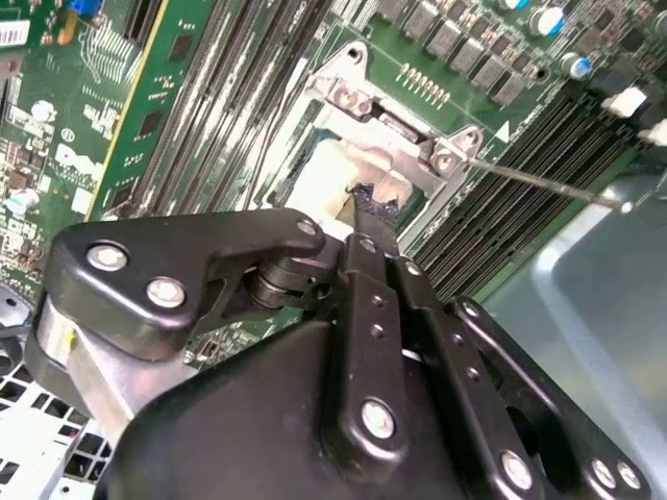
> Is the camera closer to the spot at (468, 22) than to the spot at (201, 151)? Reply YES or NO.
YES
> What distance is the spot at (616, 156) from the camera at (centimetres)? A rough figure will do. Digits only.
16
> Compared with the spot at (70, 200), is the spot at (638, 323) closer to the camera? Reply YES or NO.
YES
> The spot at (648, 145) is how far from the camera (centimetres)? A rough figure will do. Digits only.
16
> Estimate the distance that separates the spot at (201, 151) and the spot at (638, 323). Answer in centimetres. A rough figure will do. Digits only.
17
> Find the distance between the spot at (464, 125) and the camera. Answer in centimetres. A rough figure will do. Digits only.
16
